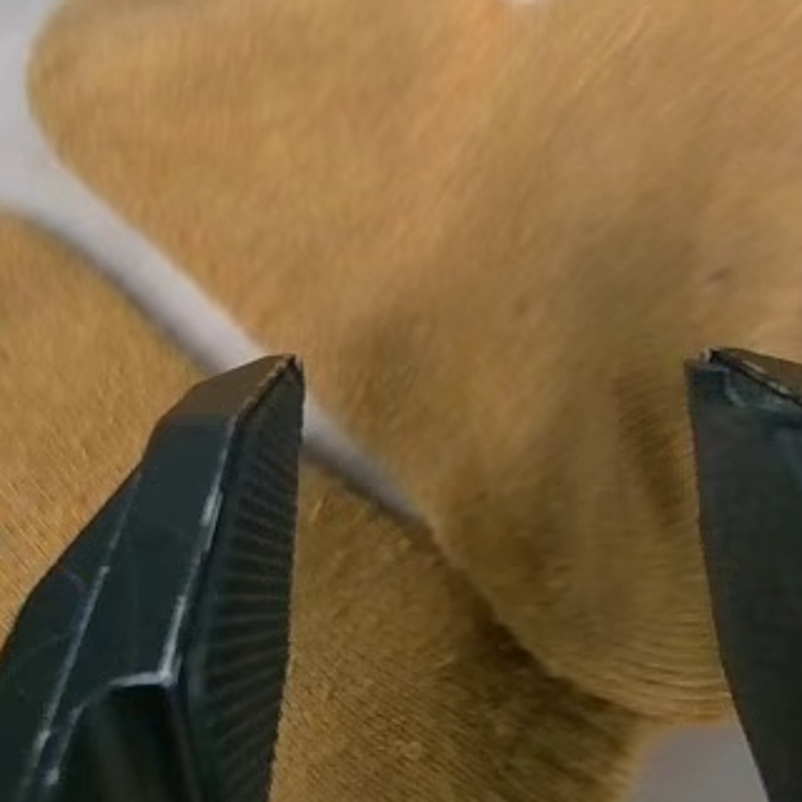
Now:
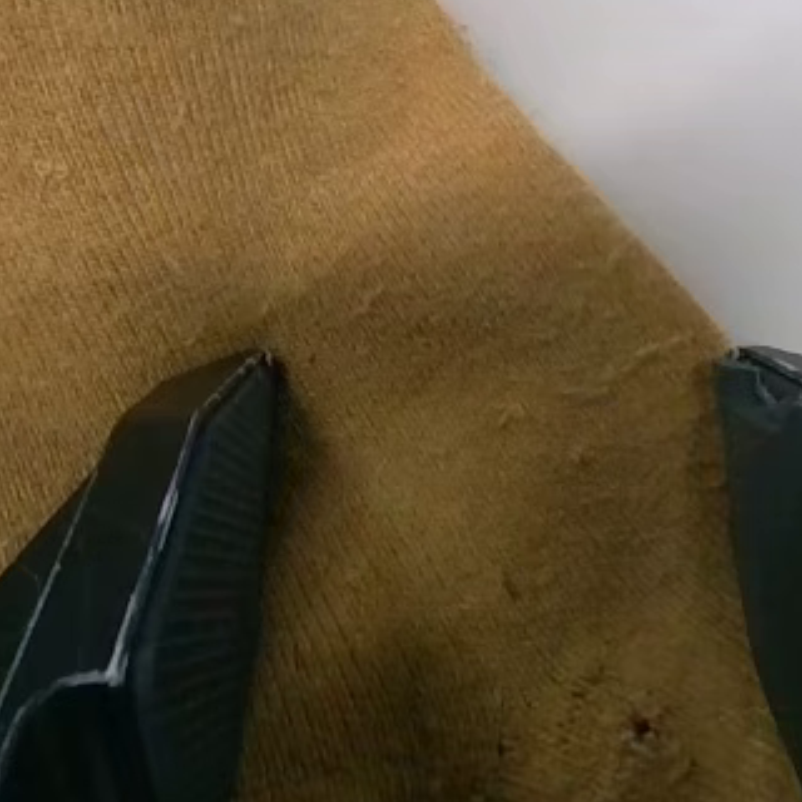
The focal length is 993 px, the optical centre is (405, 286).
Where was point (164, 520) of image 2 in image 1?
on the gripper
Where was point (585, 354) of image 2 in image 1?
[315, 617]
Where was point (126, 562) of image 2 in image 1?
on the gripper
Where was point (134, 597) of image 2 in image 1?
on the gripper
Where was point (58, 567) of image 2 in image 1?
on the gripper
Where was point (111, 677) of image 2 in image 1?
on the gripper
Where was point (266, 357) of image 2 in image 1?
on the gripper
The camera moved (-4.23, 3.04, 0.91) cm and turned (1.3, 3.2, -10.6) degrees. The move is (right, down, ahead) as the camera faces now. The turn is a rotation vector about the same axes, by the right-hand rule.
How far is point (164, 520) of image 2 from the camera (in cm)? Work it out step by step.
Match in image 1: it moves with the camera, so can't triangulate
Depth by eye ~ 6.8 cm
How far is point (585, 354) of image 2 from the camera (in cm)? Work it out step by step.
Match in image 1: (315, 617)
Lens distortion: small
With the camera's turn undone = (315, 617) rotated by (-1.3, -3.2, 10.6) degrees = (196, 617)
Parallax in x = 196 - 585 = -389 px
Pixels from centre = 196 - 405 = -209 px
Depth = (focal length * move right - pixels from centre * move ahead) / parallax = (993 * (-4.23) - (-209) * 0.91) / (-389) = (-4200.39 - (-190.19)) / (-389) = -4010.2 / (-389) = 10.3 cm
